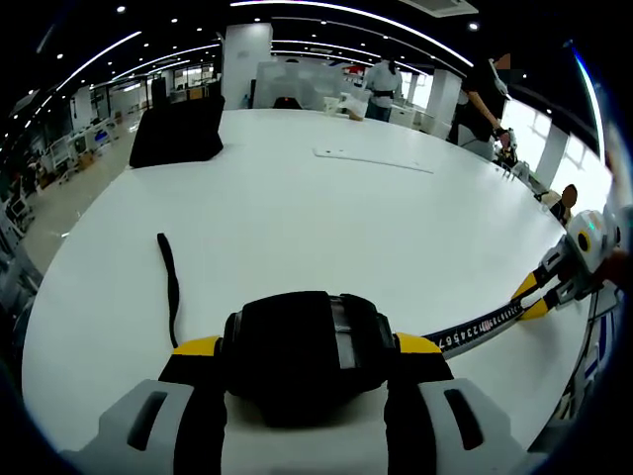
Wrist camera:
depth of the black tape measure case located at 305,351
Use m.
I'd estimate 0.068 metres.
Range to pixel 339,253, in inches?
Around 8.8 inches.
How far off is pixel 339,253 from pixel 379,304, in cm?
7.0 centimetres or so.
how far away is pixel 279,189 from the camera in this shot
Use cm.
The camera is 30.5 centimetres from pixel 279,189.
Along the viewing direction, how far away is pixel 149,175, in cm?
It's about 32.2 centimetres away.
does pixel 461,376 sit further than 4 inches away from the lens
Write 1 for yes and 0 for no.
1
